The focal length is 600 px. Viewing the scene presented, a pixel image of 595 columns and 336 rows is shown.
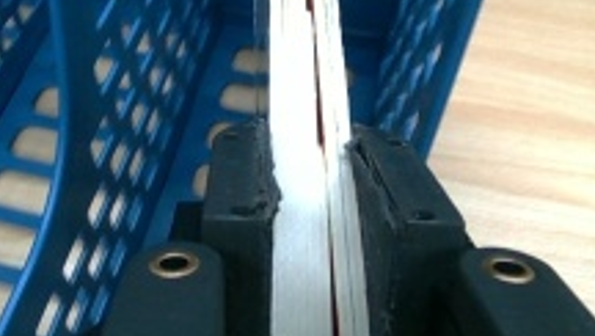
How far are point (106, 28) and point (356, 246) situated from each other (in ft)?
0.31

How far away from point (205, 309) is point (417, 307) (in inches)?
1.21

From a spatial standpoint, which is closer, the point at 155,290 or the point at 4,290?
the point at 155,290

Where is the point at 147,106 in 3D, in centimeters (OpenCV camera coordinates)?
(-5.1, -2.1, 20.1)

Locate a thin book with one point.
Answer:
(309, 100)

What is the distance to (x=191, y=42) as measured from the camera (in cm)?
24.6

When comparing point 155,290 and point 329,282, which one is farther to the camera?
point 329,282

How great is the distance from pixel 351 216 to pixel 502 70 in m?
0.23

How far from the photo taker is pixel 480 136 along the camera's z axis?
11.08 inches

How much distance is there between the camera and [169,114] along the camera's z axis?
0.760ft

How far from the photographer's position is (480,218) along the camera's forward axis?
0.845 ft

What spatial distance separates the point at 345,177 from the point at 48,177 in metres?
0.18

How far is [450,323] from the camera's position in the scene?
0.08 metres

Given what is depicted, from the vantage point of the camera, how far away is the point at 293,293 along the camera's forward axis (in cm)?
8.9

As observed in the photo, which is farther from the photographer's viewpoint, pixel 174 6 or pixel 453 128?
pixel 453 128

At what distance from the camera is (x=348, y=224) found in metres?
0.10

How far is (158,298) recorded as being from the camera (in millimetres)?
68

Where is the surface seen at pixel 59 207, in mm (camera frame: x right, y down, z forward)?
(-59, 10, 145)
